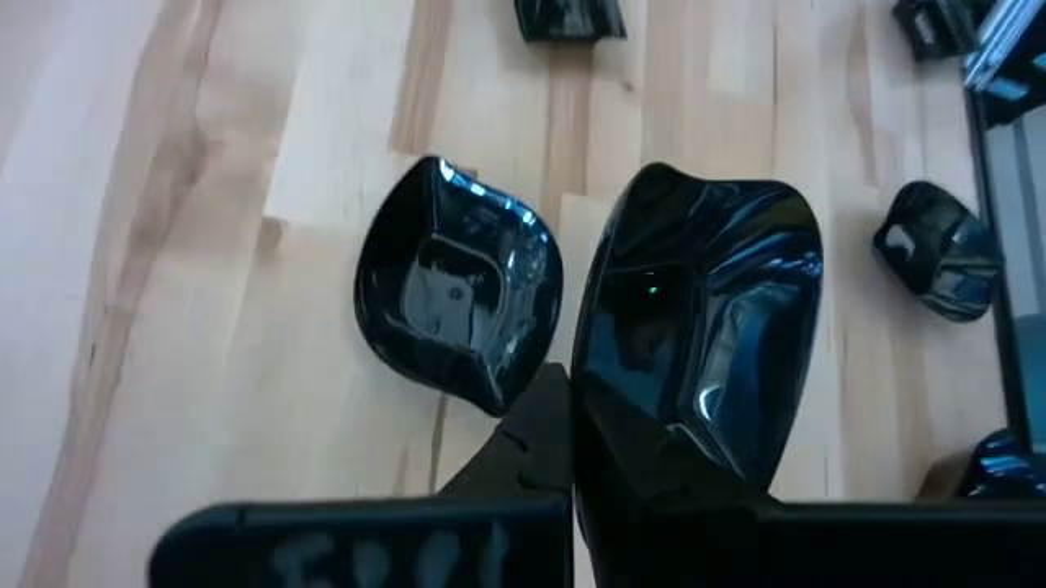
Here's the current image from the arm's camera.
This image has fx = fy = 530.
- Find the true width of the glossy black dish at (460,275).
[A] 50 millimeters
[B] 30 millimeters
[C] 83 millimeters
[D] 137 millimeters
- [C] 83 millimeters
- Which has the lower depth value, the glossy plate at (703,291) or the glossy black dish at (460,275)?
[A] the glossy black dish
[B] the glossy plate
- [B] the glossy plate
